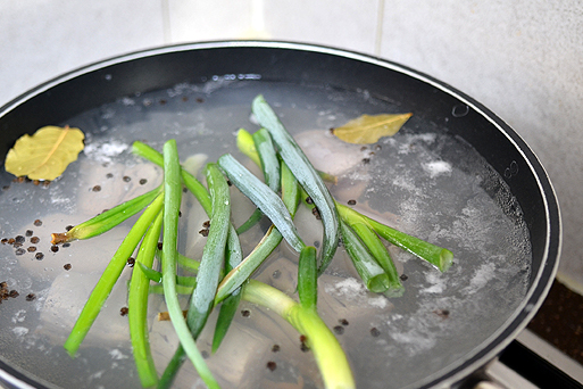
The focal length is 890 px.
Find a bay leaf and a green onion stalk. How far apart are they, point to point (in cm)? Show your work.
Bay leaf: at (44, 152), depth ≈ 47.6 cm
Green onion stalk: at (172, 272), depth ≈ 39.4 cm
Offset in the image plane ≈ 9.6 cm
Depth offset = 47.6 - 39.4 = 8.2 cm
Straight-line distance = √(offset in the image plane² + depth offset²) = √(9.6² + 8.2²) = 12.6 cm
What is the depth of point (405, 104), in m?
0.492
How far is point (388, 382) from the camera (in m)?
0.363
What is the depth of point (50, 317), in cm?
39.6
